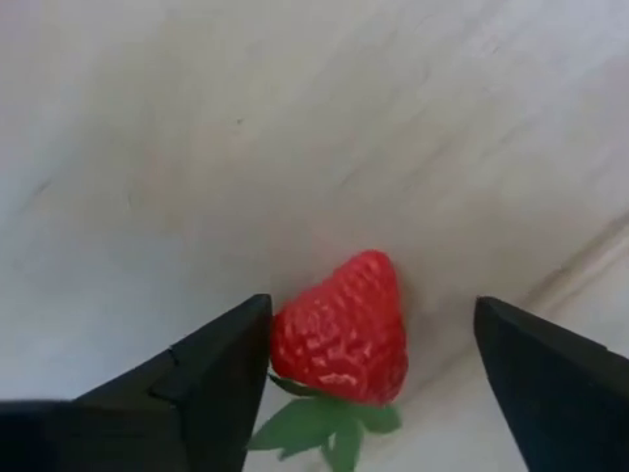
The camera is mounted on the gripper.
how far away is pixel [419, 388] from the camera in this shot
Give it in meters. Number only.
0.112
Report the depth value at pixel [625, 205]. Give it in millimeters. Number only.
93
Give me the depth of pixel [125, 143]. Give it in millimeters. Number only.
102
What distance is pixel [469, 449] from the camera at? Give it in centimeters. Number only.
11.6
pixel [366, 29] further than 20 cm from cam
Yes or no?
no
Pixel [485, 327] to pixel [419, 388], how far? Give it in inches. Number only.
1.0
